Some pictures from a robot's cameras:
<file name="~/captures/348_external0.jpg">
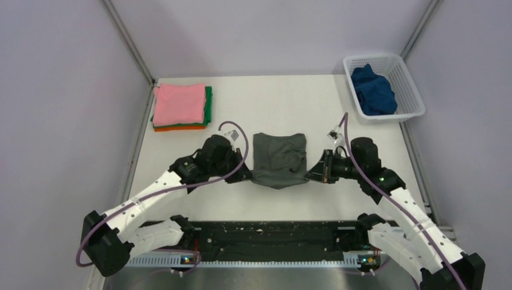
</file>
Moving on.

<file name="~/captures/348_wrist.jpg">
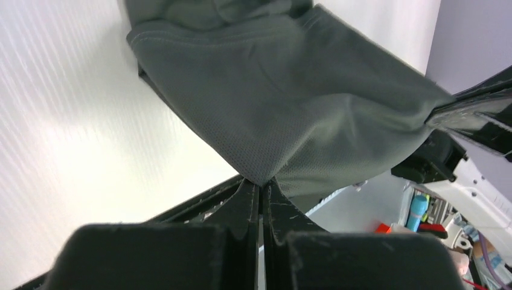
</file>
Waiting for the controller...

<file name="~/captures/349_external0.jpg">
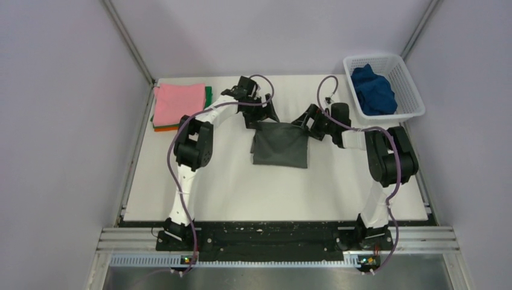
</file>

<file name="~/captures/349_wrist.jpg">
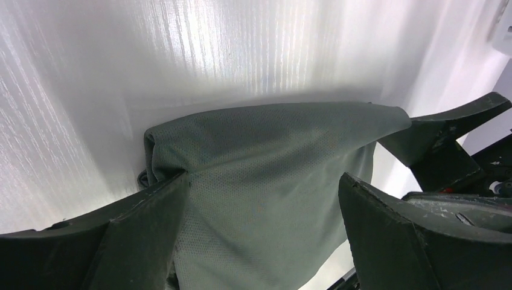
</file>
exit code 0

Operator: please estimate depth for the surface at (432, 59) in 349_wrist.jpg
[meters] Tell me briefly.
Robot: 0.278 metres or so.
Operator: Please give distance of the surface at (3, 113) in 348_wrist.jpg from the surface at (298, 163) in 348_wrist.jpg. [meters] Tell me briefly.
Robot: 0.201 metres
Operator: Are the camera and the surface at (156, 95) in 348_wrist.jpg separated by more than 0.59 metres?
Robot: No.
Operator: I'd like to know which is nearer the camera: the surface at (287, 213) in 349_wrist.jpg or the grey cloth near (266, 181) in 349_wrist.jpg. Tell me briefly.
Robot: Closer: the grey cloth near (266, 181) in 349_wrist.jpg
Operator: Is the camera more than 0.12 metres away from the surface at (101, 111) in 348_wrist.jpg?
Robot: Yes.
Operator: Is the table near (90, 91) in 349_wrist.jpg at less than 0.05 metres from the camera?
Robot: No.
